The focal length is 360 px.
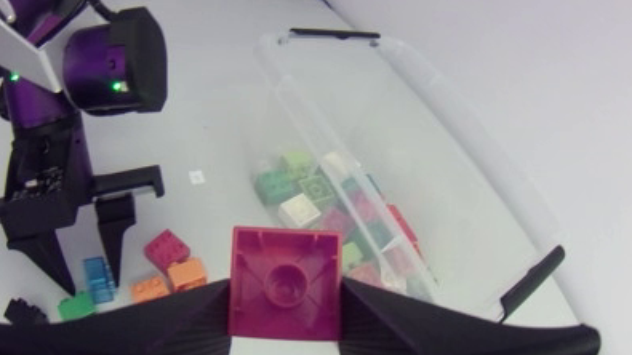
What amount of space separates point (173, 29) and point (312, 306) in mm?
636

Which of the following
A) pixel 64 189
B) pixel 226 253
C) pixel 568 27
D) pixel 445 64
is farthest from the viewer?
pixel 445 64

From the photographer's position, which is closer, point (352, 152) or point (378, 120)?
point (378, 120)

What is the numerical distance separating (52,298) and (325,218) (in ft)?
0.850

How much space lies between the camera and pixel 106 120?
0.407 metres

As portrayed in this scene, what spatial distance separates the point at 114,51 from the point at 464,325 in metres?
0.214

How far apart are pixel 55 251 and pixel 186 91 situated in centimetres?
31.6

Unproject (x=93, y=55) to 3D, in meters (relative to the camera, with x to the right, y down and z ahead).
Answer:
(-0.130, -0.075, 0.178)

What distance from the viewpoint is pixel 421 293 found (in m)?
0.178

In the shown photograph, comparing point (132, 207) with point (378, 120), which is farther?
point (378, 120)

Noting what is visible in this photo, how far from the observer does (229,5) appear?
2.350ft

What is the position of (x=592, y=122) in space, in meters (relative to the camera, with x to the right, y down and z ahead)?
(0.413, -0.085, 0.422)

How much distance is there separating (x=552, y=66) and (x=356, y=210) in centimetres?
47.0

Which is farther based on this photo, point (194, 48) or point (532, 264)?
point (194, 48)

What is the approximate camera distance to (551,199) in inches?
19.70

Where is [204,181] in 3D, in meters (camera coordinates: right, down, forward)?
(-0.126, 0.004, 0.396)

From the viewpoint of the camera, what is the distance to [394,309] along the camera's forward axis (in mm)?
68

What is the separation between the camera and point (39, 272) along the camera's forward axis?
0.263m

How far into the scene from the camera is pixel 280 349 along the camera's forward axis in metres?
0.302

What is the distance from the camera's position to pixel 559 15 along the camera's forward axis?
16.87 inches

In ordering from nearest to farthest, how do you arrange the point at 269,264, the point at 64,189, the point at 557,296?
the point at 269,264, the point at 64,189, the point at 557,296

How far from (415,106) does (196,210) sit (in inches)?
10.22

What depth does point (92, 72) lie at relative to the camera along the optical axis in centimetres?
18.1
